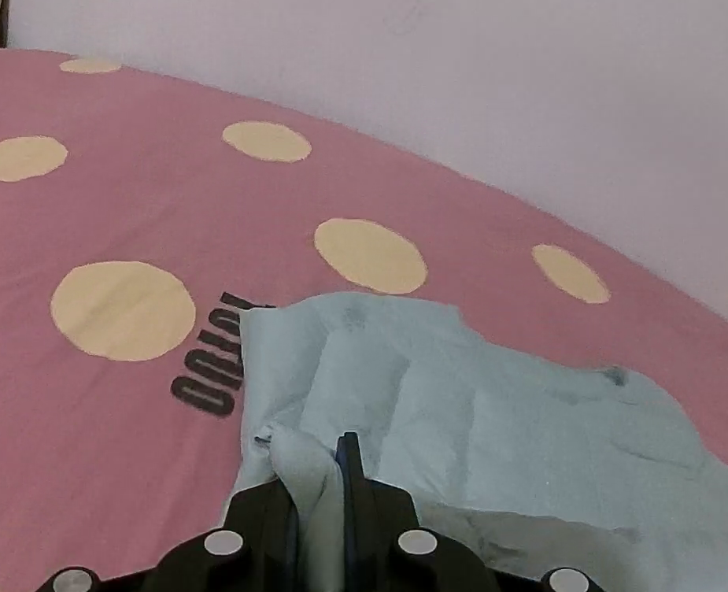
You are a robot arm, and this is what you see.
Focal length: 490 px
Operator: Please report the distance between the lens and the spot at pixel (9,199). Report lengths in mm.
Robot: Approx. 355 millimeters.
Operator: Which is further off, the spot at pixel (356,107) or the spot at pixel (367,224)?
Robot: The spot at pixel (356,107).
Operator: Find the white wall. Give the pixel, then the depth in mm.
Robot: (479,17), 557 millimeters
